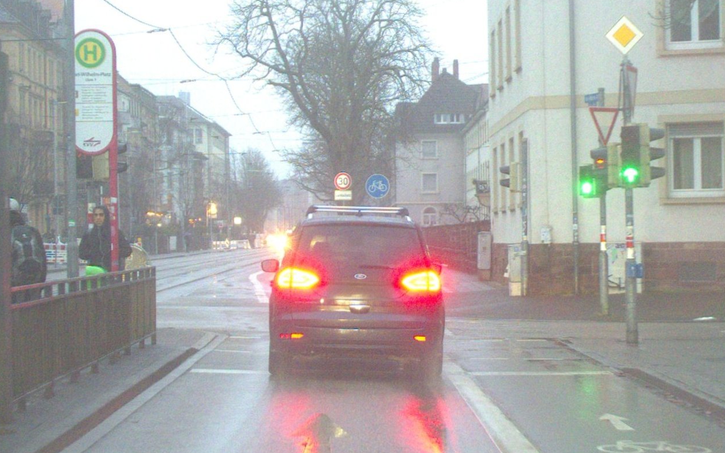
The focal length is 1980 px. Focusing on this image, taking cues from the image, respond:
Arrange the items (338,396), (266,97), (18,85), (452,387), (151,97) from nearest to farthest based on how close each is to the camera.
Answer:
(18,85)
(338,396)
(452,387)
(151,97)
(266,97)

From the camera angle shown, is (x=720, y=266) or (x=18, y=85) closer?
(x=18, y=85)

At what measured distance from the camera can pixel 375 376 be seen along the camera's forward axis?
69.1 feet

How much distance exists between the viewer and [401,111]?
68545 millimetres

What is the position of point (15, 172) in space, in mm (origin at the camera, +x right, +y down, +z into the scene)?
(-2481, -382, 14244)

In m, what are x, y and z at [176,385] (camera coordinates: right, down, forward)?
(-1.81, 1.53, 19.25)

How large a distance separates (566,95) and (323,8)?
38378 millimetres

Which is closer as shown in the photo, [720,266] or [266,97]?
[720,266]

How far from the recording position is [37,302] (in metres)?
15.4

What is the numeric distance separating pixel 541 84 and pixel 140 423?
27.6 m

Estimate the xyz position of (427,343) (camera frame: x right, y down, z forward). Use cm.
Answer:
(65, 117, 1975)

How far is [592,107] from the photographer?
133 feet

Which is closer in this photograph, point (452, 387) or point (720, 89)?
point (452, 387)

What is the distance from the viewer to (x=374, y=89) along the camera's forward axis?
2792 inches

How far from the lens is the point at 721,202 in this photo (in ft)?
130

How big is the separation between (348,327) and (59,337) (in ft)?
13.9

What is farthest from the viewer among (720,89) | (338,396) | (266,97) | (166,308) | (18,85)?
(266,97)

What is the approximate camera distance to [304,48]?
6827 cm

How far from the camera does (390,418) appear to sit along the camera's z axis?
1628cm

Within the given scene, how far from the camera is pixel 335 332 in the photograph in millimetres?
19755

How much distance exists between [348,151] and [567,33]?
92.4ft

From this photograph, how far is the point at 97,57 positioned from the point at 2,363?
8.79 m

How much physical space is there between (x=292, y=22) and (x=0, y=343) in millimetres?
54927
